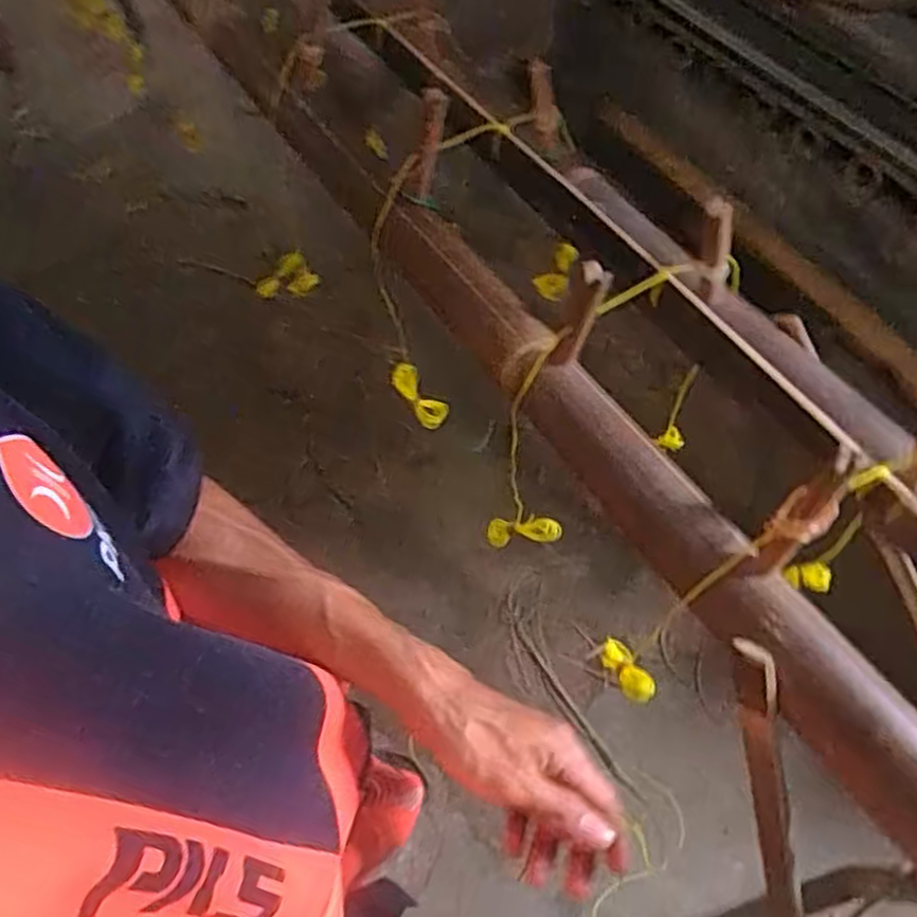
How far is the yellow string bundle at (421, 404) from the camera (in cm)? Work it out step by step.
Opposite edges: (393, 365), (443, 424)
Real span ≈ 7.8 cm
Apparent span = √((443 - 393)² + (424 - 365)²) = 77 px
Focal length ≈ 770 px
Depth = focal length × real span / apparent span = 770 × 7.8 / 77 = 78.0 cm
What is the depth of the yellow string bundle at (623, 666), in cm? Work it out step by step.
Opposite edges: (603, 642), (650, 700)
Real span ≈ 5.7 cm
Apparent span = √((650 - 603)² + (700 - 642)²) = 75 px
Depth = focal length × real span / apparent span = 770 × 5.7 / 75 = 58.5 cm
